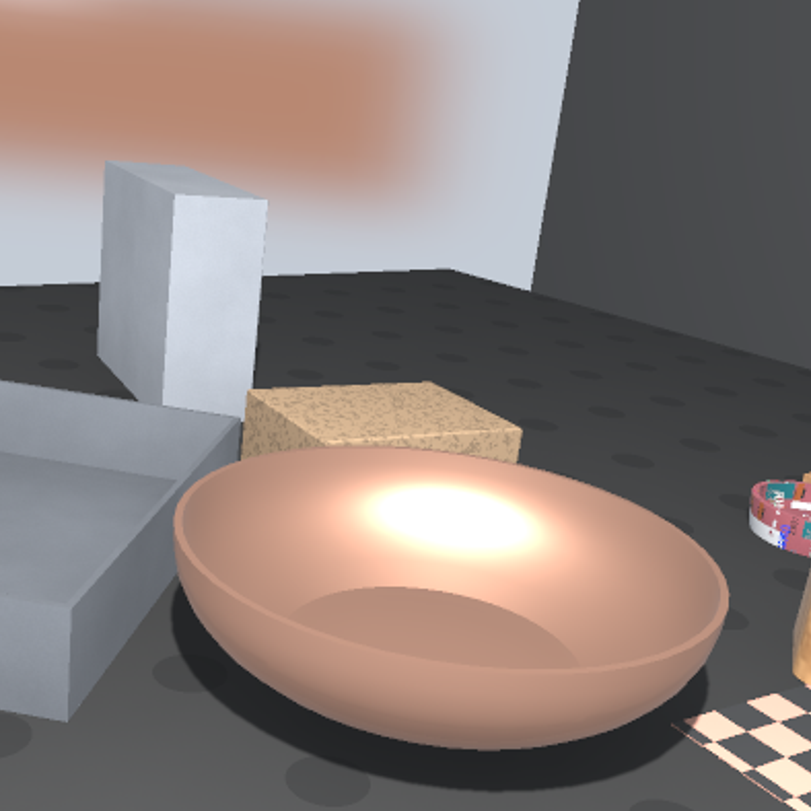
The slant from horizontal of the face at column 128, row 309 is 90 degrees.
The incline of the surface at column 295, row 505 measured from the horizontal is 60 degrees.
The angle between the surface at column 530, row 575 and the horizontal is 36 degrees.
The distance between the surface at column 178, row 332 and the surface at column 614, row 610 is 246 mm.
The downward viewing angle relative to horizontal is 16 degrees.
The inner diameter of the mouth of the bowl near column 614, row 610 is 148 mm.
